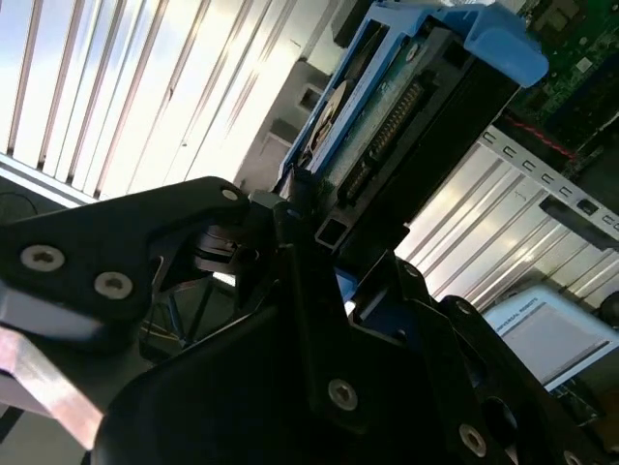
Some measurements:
How far off is the spot at pixel (364, 139) from whoever took this picture (metres)? Leave out the unit. -> 0.123
I want the depth gap: how far behind the spot at pixel (146, 366) is the spot at pixel (250, 203) (metres)? Leave out the unit. -> 0.049
Is the spot at pixel (390, 70) farther from the camera than the spot at pixel (457, 387)? Answer yes or no. -> yes
